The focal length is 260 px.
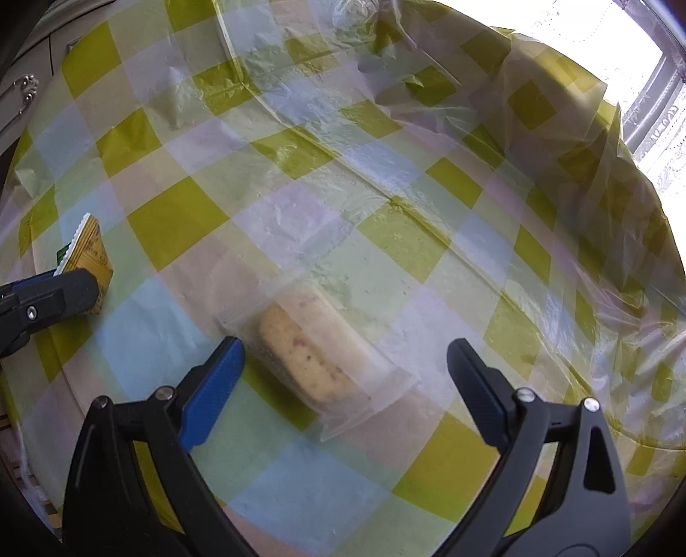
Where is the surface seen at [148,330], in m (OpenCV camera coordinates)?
(-0.101, 0.032, 0.104)

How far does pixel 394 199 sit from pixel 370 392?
0.468 feet

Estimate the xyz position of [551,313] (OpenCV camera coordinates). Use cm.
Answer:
(19.0, 4.3, 18.8)

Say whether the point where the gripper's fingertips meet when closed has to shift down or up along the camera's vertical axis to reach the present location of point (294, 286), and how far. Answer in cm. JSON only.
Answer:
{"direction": "up", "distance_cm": 2.6}

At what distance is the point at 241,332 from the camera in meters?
0.118

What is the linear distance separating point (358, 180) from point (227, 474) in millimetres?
206

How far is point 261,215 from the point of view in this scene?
156 mm

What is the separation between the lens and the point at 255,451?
0.092m

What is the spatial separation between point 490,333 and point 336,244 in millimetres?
120

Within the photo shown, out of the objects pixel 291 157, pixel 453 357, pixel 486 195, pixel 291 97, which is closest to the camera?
pixel 453 357

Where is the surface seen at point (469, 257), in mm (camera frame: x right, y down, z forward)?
(94, -7, 187)

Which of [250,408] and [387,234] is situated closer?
[250,408]

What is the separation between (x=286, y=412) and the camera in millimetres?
106

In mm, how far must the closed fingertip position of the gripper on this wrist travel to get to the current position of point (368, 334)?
13

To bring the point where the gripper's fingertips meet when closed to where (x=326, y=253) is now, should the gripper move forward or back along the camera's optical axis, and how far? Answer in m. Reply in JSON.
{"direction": "forward", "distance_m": 0.025}

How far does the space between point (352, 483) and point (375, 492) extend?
0.014 meters

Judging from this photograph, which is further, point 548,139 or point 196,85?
point 548,139

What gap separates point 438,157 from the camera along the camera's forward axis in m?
0.251

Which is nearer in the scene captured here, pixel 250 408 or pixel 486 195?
pixel 250 408

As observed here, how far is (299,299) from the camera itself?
0.129 metres

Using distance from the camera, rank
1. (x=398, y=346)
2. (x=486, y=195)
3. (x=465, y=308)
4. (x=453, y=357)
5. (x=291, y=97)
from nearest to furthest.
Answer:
(x=453, y=357), (x=398, y=346), (x=465, y=308), (x=291, y=97), (x=486, y=195)

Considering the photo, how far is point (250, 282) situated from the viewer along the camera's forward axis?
0.435 feet

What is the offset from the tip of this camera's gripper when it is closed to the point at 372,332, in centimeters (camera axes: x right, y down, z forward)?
(1.2, -0.1, 0.8)

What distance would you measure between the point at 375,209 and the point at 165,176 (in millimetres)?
158

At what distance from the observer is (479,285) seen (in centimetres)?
17.6

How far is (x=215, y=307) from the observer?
0.396ft

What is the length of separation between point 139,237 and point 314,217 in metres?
0.115
